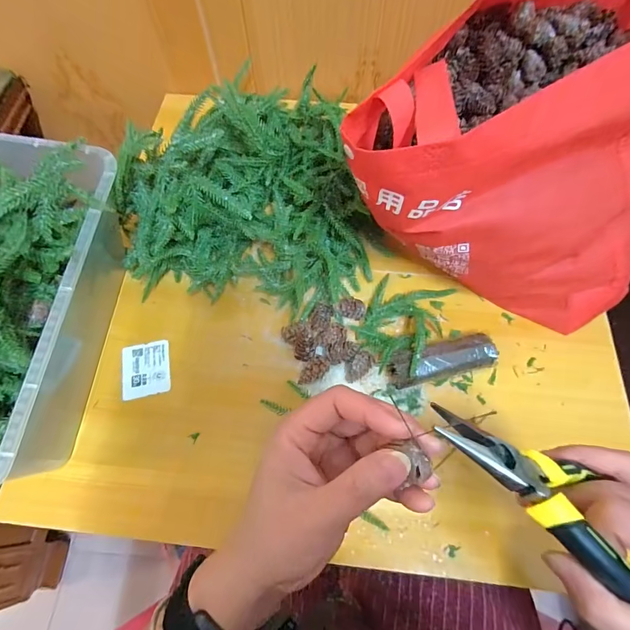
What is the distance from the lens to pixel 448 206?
1.063 feet

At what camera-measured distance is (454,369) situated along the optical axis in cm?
38.1

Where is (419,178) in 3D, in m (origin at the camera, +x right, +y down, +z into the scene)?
(0.075, -0.098, 0.273)

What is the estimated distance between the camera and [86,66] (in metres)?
0.593

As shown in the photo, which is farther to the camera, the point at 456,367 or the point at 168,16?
the point at 168,16

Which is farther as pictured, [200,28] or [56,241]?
[200,28]

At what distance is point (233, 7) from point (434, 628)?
28.92 inches

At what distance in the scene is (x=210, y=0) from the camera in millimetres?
490

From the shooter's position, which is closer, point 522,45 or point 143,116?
point 522,45

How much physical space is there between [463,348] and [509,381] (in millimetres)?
64

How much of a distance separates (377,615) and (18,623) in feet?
6.314

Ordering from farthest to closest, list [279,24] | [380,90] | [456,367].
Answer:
1. [279,24]
2. [456,367]
3. [380,90]

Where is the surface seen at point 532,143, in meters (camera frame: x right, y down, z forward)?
(0.155, -0.123, 0.272)

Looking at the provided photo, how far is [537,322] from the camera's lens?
1.373 ft

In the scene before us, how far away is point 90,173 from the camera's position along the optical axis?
0.357 metres

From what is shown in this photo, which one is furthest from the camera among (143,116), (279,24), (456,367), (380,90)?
(143,116)

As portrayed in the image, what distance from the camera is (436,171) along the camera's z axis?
26.9 centimetres

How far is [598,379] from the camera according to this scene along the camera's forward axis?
390mm

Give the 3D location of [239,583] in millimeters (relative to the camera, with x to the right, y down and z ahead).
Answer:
(-37, 132, 187)

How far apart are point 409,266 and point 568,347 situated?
18.8 centimetres

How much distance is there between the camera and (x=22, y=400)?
253mm

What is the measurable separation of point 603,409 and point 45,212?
55.0cm

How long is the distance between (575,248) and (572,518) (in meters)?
0.267
